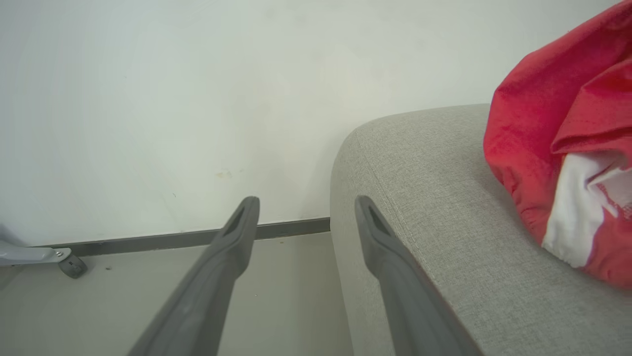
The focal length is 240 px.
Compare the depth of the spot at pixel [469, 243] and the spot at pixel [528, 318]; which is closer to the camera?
The spot at pixel [528, 318]
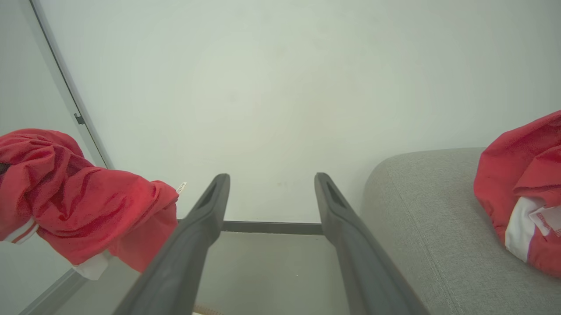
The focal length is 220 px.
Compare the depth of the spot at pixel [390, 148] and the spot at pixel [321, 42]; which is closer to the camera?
The spot at pixel [321, 42]
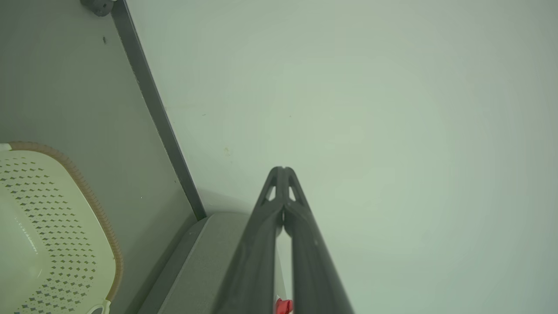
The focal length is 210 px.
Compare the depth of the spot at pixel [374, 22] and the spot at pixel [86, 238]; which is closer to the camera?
The spot at pixel [86, 238]
